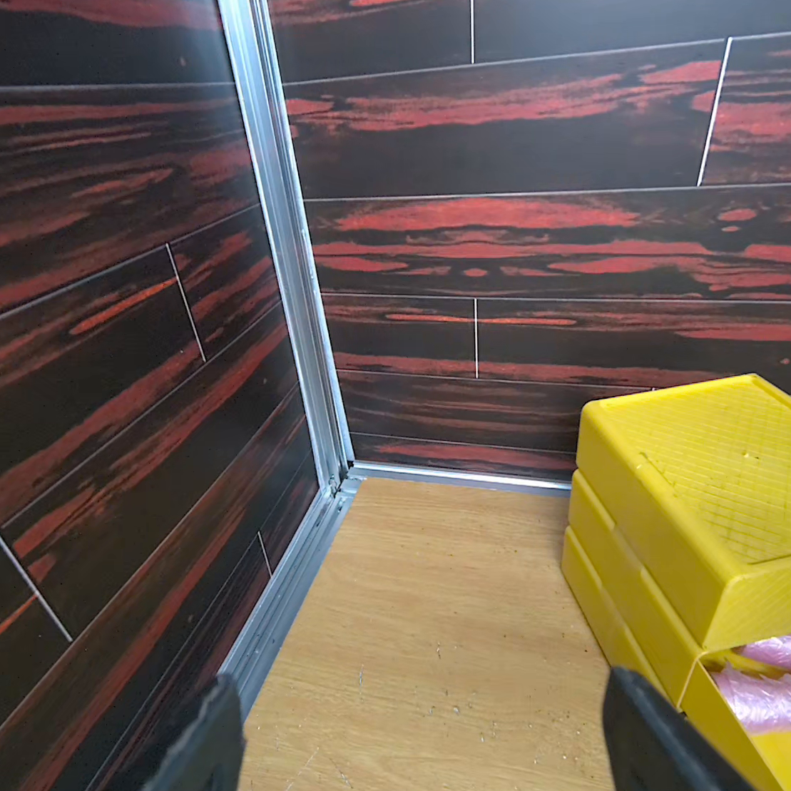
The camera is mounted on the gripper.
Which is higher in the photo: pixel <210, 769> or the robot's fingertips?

The robot's fingertips.

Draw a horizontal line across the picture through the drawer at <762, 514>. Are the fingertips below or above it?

Below.

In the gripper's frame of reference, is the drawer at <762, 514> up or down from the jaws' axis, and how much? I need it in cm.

Down: 11.3 centimetres.

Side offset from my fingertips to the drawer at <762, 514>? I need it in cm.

Right: 23.8 centimetres.

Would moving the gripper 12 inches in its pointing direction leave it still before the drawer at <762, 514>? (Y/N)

N.

